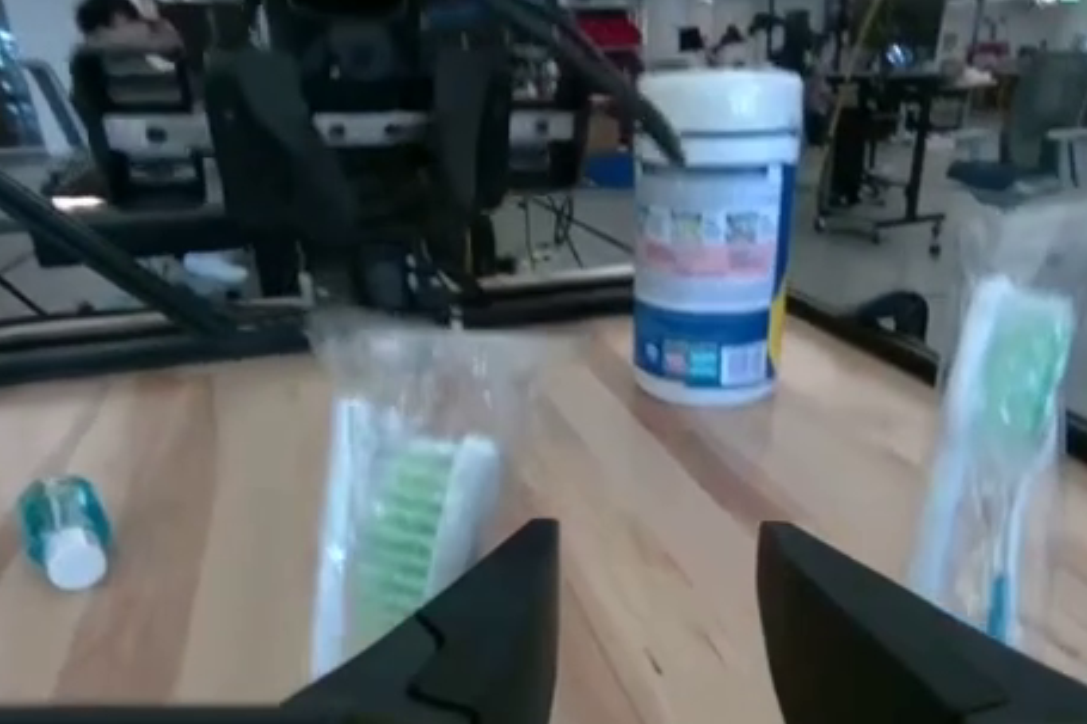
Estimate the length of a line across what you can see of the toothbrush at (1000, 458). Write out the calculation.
Physical size ≈ 1.9 cm
Edge pixels: (941, 448), (1040, 466)
Size in pixels = √((1040 − 941)² + (466 − 448)²) = 101 px
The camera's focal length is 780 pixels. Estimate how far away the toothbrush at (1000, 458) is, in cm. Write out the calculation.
Depth = focal length × physical size ÷ size in pixels = 780 × 1.9 ÷ 101 = 14.7 cm
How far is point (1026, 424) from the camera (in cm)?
13.9
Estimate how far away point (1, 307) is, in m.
0.711
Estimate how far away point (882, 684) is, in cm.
6.9
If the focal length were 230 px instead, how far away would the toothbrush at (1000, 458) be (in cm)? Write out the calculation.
Depth = focal length × physical size ÷ size in pixels = 230 × 1.9 ÷ 101 = 4.3 cm
